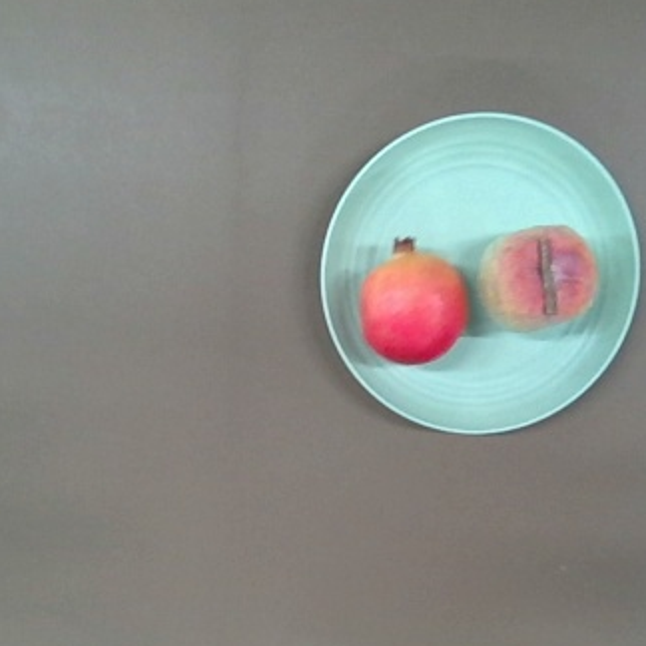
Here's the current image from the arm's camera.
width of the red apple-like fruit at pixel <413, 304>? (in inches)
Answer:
Something like 2.8 in.
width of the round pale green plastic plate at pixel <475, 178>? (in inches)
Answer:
Something like 8.8 in.
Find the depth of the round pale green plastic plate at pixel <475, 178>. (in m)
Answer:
It's roughly 0.550 m from the lens.
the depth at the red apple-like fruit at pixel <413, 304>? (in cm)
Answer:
Estimated at 49.6 cm.
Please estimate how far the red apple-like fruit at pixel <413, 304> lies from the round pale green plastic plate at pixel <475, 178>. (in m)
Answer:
It comes to 0.123 m.
